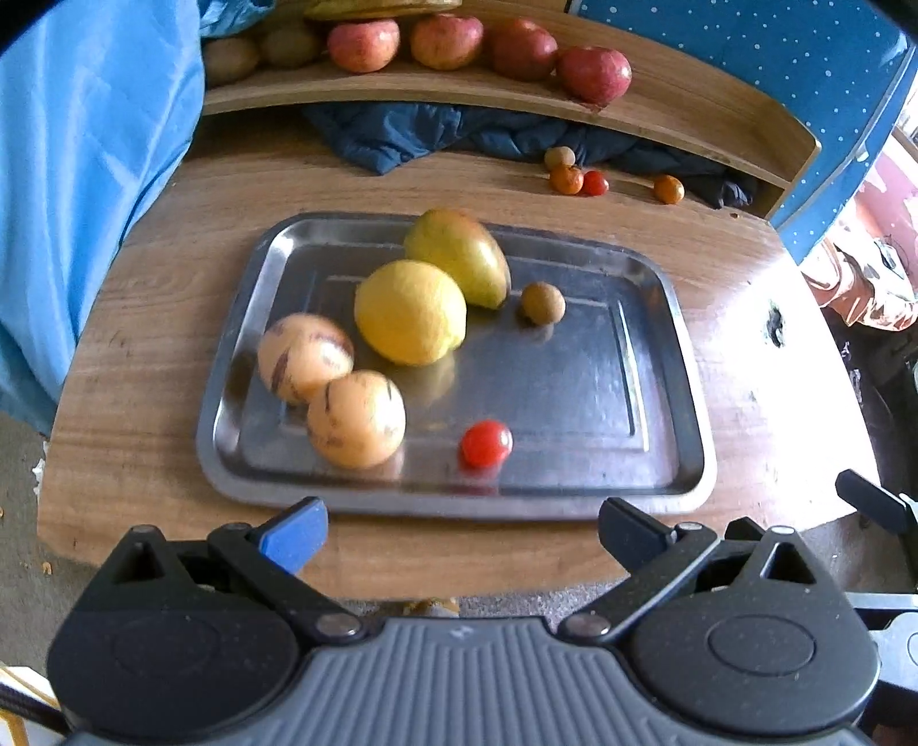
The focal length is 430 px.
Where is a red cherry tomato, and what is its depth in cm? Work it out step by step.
Location: (487, 443)
Endpoints: (461, 443), (512, 443)
Apparent size = 512 - 461 = 51 px
Actual size ~ 2.6 cm
Distance from the camera = focal length * actual size / apparent size = 430 * 2.6 / 51 = 21.9 cm
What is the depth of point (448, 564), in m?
0.205
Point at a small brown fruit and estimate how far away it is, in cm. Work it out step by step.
Location: (543, 301)
Endpoints: (520, 304), (566, 304)
Apparent size = 566 - 520 = 46 px
Actual size ~ 2.9 cm
Distance from the camera = focal length * actual size / apparent size = 430 * 2.9 / 46 = 27.1 cm
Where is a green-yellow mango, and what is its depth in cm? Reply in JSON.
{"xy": [459, 255], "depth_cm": 23.6}
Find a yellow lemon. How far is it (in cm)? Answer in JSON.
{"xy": [409, 310], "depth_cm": 21.1}
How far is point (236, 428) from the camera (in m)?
0.215
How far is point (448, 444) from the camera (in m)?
0.233
